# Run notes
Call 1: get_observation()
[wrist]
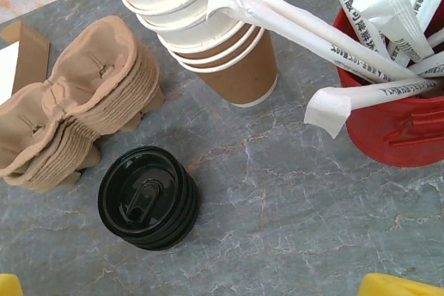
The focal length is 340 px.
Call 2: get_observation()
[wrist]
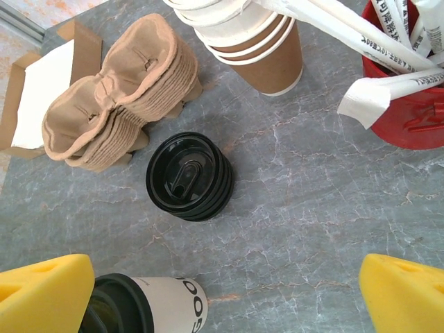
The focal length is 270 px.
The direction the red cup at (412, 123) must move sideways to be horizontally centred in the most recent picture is left.
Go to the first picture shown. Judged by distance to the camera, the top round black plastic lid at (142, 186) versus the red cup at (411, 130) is farther.
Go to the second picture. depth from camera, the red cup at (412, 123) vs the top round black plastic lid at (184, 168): closer
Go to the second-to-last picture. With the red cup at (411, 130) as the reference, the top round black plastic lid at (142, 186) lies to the left in the picture.
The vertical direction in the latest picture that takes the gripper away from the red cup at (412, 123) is down.
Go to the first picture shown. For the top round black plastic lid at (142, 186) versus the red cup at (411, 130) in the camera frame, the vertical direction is down.
